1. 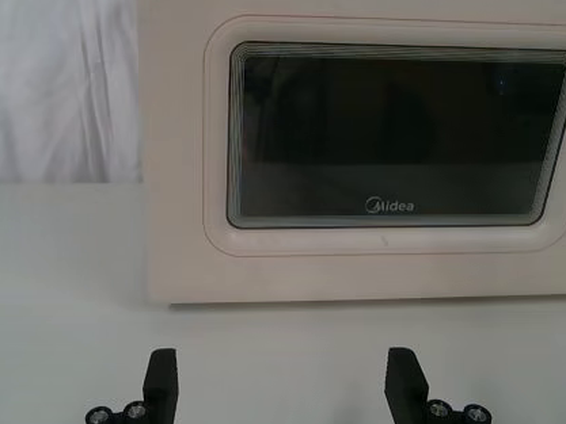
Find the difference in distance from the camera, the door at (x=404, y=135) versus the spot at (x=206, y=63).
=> The door at (x=404, y=135) is farther by 5.0 cm.
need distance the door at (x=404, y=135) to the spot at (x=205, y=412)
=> Somewhere around 21.1 cm.
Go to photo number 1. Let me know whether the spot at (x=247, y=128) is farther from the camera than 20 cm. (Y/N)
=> Y
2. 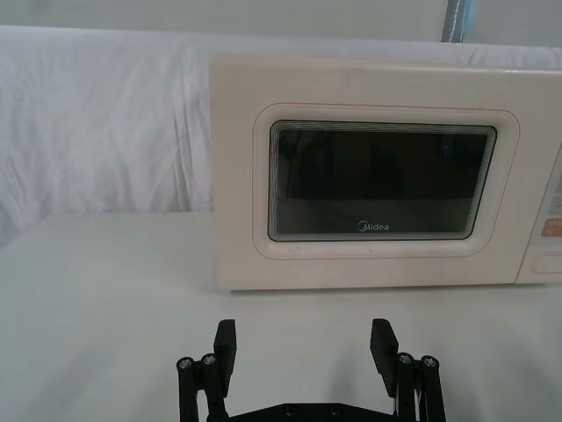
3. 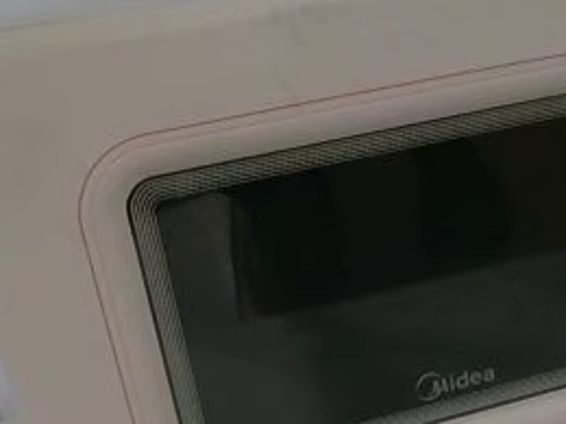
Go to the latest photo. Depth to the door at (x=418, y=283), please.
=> Roughly 33.1 cm.
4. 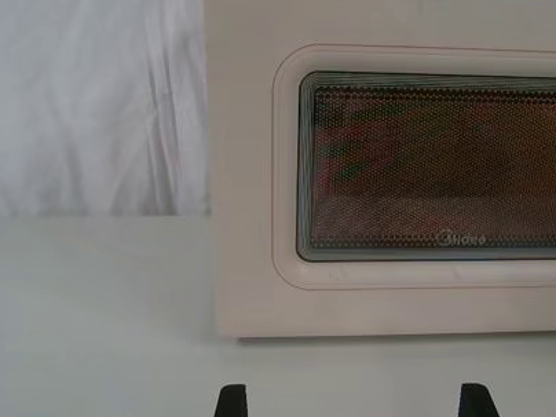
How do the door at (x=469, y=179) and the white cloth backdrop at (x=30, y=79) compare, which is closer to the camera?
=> The door, I think.
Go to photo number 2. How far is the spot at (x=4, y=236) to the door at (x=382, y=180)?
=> 70.7 cm or so.
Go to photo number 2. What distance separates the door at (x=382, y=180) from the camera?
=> Estimated at 35.0 cm.
